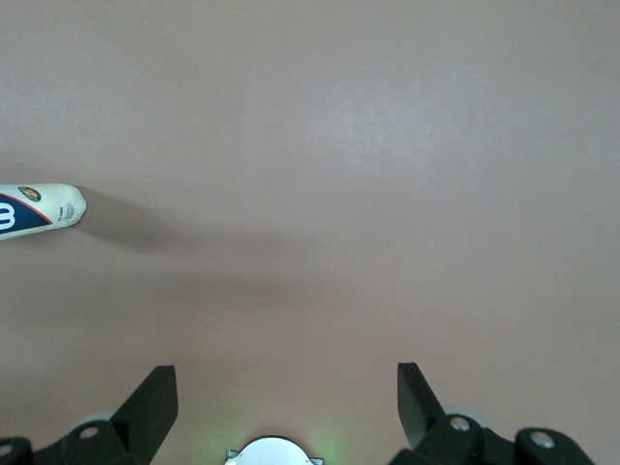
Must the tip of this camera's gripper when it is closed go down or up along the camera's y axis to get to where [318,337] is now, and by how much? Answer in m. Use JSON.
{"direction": "down", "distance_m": 0.125}

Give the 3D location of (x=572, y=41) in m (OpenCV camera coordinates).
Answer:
(0.409, -0.304, 0.585)

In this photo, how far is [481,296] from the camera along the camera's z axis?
653 millimetres

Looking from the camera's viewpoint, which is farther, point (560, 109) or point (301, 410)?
point (301, 410)

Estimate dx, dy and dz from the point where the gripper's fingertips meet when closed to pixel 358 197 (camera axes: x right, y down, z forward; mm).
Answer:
(89, -122, 465)

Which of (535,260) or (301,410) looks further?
(301,410)

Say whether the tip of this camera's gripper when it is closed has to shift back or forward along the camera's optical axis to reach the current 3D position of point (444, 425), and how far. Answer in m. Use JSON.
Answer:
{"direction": "back", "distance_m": 0.060}

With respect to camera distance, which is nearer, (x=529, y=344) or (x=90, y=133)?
(x=90, y=133)

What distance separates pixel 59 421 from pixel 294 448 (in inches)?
17.57

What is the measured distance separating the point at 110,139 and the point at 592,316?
88.4 cm

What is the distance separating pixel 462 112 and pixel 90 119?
2.009ft

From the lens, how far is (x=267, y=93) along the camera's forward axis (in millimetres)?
606

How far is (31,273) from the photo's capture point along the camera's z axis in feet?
2.162

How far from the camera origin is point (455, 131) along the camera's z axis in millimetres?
610

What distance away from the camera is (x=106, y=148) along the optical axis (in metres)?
0.624

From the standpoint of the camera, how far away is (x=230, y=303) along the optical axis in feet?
2.171

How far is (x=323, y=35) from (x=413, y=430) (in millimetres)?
601

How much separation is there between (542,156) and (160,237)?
2.154ft

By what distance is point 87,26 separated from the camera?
59.5cm

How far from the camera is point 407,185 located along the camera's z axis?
0.625 metres

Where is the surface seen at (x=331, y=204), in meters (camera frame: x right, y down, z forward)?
(0.033, -0.049, 0.632)

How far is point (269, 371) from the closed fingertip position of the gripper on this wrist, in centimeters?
55.5

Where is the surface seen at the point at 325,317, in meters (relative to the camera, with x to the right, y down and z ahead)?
(0.024, 0.147, 0.663)

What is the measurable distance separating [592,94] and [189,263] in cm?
72.1

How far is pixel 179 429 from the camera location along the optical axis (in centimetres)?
70.2
